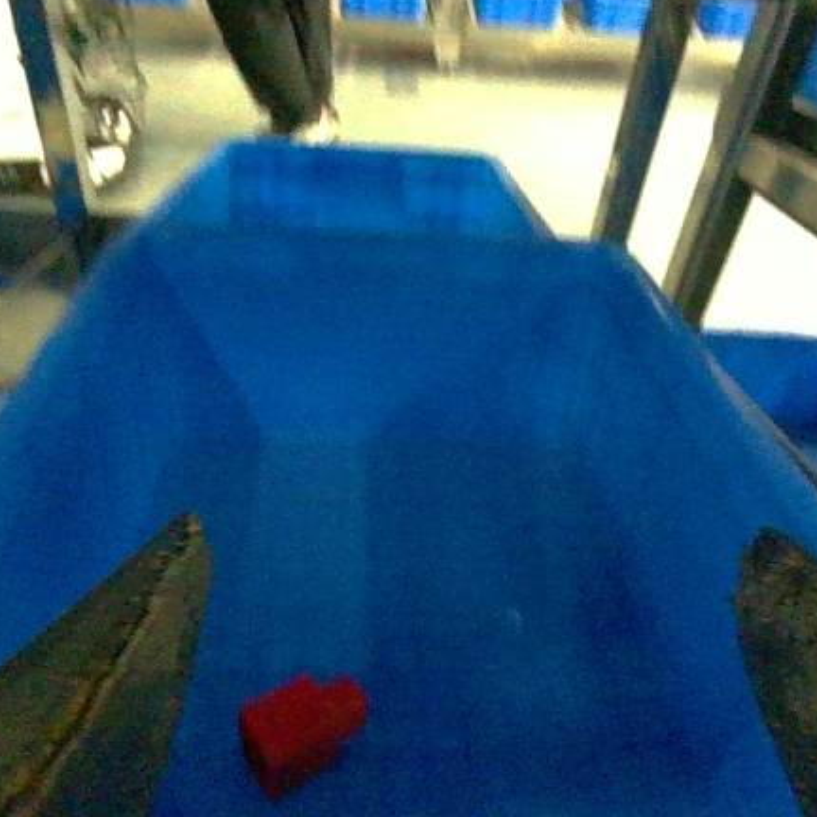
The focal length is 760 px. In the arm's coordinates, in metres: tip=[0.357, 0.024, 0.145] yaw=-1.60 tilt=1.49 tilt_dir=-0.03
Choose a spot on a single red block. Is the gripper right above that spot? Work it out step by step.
Single red block: pixel (301, 729)
Spot straight below the gripper: below the image
Gap right in the image ≈ -0.039 m
Gap up in the image ≈ 0.116 m
Image right, in the arm's axes = (cos(yaw), sin(yaw)) = (cos(-1.60), sin(-1.60)) = (-0.029, -1.000)
Image up, in the arm's axes = (-sin(yaw), cos(yaw)) = (1.000, -0.029)
Move = gap right × image right + gap up × image up = -0.039 × (-0.029, -1.000) + 0.116 × (1.000, -0.029) = (0.117, 0.036) m
New position = tip + move = (0.357, 0.024) + (0.117, 0.036) = (0.474, 0.060) m
Distance to move = √(0.117² + 0.036²) = 0.122 m
Lined up (within 0.02 m)? 0.122 ≥ 0.02, so no
